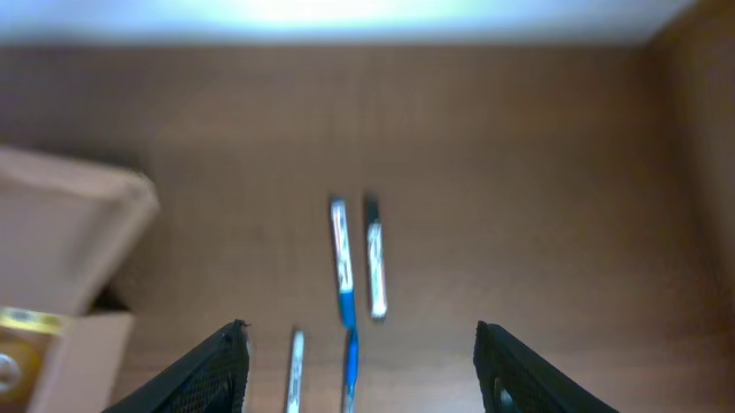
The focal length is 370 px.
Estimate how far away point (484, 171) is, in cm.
45.9
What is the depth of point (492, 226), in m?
0.444
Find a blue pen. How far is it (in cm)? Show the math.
Location: (348, 310)
Opposite edges: (337, 198), (350, 328)
Apparent size = √((350 - 337)² + (328 - 198)²) = 131 px
Real size ≈ 14.6 cm
Depth = focal length · real size / apparent size = 370 · 14.6 / 131 = 41.2 cm
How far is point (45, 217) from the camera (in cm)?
36.0
